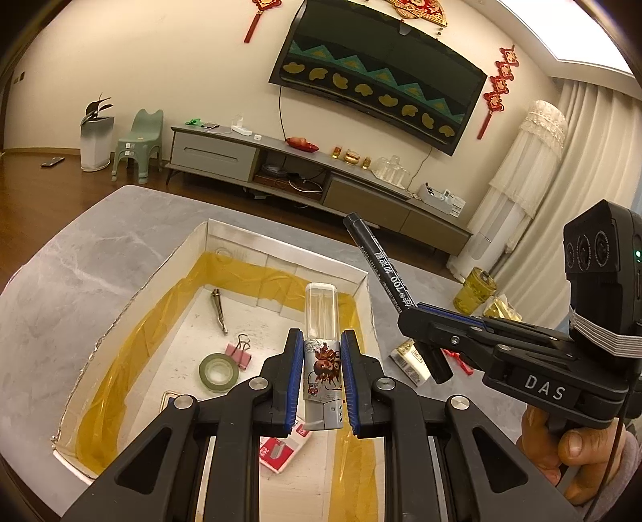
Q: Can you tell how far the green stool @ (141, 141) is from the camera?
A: 1.187 m
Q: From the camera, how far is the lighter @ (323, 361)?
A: 0.115 m
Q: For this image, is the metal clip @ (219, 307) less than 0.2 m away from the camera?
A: No
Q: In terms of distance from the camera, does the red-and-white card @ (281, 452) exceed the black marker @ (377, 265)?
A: Yes
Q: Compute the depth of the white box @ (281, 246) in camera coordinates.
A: 0.301 m
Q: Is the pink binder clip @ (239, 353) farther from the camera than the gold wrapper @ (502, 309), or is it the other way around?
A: The gold wrapper
